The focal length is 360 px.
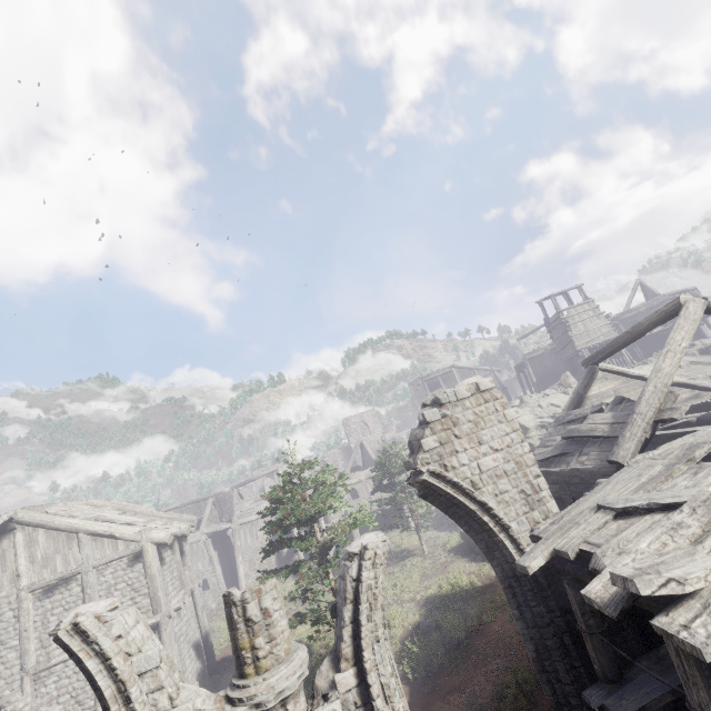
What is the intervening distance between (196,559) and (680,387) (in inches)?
1364

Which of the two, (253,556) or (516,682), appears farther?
(253,556)

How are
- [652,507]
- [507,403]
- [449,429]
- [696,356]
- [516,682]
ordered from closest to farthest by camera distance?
[652,507], [449,429], [507,403], [516,682], [696,356]

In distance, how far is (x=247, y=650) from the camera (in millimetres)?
6066

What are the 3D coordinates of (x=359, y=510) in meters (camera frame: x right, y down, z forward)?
(0.17, 6.60, 15.14)

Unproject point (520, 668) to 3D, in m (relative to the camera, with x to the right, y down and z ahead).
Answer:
(5.12, 9.70, 11.03)

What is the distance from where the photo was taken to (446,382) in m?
52.8

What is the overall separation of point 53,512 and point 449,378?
4593 cm

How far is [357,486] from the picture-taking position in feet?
110

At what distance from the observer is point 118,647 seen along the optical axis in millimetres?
5605

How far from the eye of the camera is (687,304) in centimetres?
926

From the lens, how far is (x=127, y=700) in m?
5.30

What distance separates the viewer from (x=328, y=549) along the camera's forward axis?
48.6ft

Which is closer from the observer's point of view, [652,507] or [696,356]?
[652,507]

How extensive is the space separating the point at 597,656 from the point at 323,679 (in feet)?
16.3

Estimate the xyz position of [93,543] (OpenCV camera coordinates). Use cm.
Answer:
(-1133, 815, 1539)

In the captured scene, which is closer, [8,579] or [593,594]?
[593,594]

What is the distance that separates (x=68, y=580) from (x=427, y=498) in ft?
53.8

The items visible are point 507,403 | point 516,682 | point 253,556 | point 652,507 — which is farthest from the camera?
point 253,556

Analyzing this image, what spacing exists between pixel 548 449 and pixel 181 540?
19.0 metres

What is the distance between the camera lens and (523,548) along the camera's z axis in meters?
7.83

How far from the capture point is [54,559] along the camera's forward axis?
1505 cm

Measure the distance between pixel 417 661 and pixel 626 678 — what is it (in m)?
9.24
